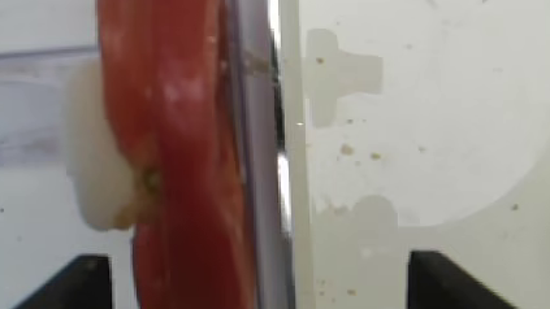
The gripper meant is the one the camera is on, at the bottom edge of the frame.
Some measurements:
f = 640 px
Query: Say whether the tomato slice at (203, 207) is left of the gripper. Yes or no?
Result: Yes.
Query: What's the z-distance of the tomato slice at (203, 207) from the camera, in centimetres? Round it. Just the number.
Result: 13
